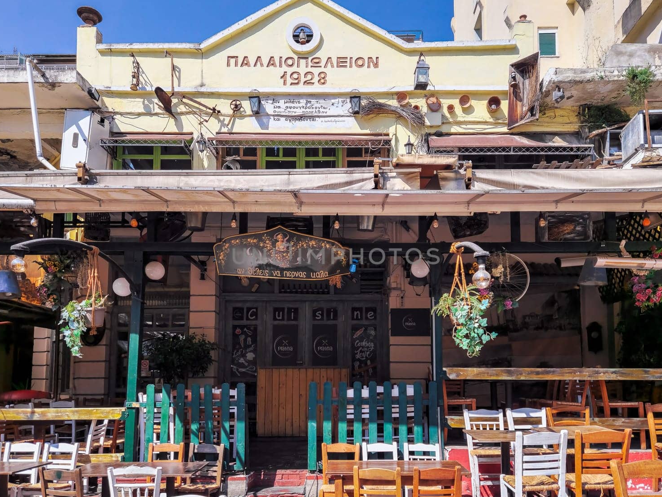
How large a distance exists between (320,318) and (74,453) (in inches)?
235

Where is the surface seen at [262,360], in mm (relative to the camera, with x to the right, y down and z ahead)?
(-1332, 2172, 12489)

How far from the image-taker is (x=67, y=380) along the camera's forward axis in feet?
42.5

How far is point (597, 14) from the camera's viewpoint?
17.3 metres

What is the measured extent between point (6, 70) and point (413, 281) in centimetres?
781

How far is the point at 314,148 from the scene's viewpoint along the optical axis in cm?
1134

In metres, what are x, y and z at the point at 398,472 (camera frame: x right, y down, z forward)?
(0.61, 2.00, 5.75)

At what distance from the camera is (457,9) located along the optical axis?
25.8m

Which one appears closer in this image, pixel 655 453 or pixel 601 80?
pixel 655 453

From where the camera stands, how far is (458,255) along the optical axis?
8717 millimetres

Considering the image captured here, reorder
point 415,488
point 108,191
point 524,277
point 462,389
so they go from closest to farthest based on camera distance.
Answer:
point 415,488 → point 108,191 → point 524,277 → point 462,389

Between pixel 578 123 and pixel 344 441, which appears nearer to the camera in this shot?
pixel 344 441

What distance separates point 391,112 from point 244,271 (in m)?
4.07

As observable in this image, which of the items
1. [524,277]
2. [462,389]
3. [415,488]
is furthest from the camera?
[462,389]

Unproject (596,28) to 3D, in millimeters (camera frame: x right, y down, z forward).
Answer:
(7086, -5868, 17232)

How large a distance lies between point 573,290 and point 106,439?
9.37 metres

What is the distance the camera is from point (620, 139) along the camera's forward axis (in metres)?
10.6

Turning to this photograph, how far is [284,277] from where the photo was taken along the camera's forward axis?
9.06 metres

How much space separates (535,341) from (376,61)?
21.5 feet

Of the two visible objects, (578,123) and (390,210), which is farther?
(578,123)

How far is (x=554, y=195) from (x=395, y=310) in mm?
4954

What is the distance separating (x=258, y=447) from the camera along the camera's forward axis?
11.1 metres

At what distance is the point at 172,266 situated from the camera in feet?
42.1
